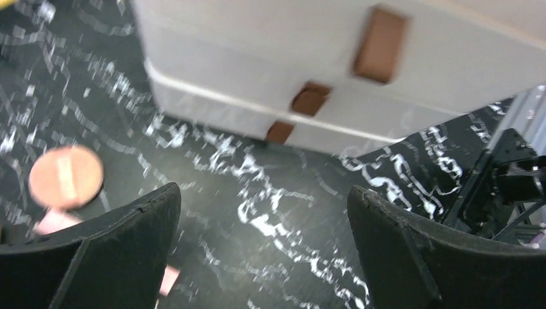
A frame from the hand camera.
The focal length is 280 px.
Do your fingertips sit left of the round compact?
no
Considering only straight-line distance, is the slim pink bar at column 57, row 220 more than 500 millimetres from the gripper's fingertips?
no
